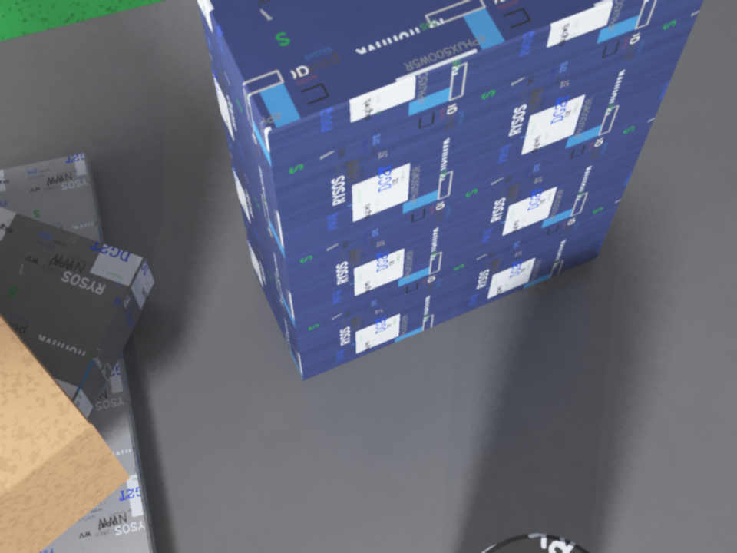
Between the spot at pixel x=326, y=230 and the spot at pixel x=729, y=36, the one more in the foreground is the spot at pixel x=326, y=230.
The picture puts the spot at pixel x=94, y=178 at a depth of 61.5 centimetres.
The camera is separated from the spot at pixel x=59, y=177 by 59.8 centimetres.
The scene depth at the spot at pixel x=616, y=316 is 58.4 centimetres.
Between the spot at pixel x=1, y=434 and the spot at pixel x=117, y=425, the one that lies farther from the camera is the spot at pixel x=117, y=425.
distance from the spot at pixel x=94, y=178 to the spot at pixel x=616, y=316 is roughly 27.3 centimetres
